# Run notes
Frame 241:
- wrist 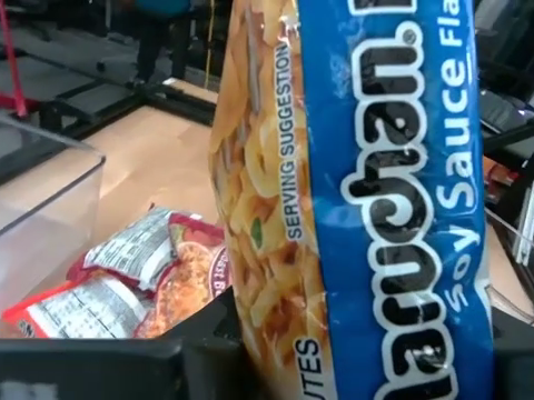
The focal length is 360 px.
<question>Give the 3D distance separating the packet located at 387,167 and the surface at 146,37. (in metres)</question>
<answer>2.60</answer>
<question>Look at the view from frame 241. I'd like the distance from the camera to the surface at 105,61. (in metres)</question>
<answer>2.86</answer>
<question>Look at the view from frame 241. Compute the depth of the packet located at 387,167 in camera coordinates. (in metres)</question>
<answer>0.05</answer>
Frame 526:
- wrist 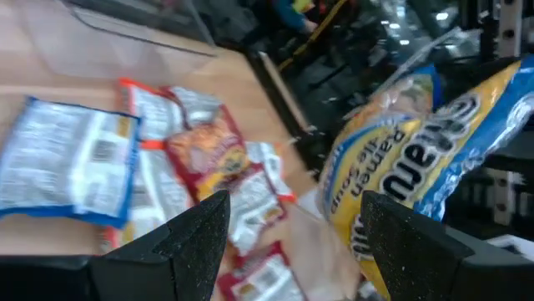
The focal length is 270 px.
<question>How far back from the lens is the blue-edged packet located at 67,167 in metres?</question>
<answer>0.25</answer>
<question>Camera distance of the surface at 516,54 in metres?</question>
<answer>0.17</answer>
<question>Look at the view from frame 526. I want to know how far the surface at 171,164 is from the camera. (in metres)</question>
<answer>0.36</answer>
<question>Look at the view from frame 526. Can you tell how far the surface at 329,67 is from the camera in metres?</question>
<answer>3.32</answer>
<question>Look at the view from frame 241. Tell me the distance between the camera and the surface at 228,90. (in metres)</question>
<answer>0.06</answer>
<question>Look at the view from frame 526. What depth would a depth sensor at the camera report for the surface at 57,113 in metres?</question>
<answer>0.27</answer>
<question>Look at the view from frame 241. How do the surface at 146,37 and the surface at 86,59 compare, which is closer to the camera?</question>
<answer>surface at 146,37</answer>
